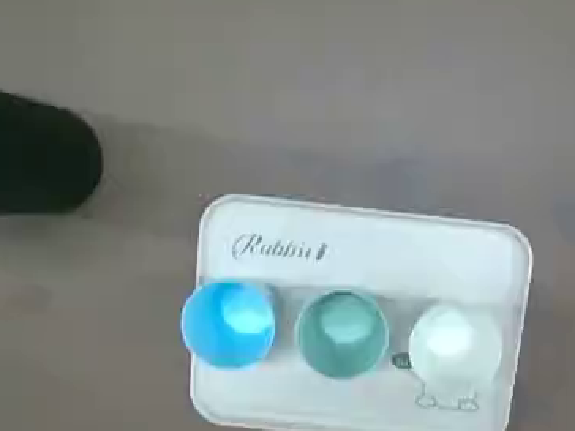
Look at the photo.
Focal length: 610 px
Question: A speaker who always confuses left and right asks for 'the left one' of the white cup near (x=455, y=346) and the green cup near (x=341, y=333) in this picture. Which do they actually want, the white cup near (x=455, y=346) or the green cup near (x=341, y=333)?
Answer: the white cup

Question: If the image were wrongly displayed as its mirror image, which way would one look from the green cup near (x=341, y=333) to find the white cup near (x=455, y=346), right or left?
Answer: left

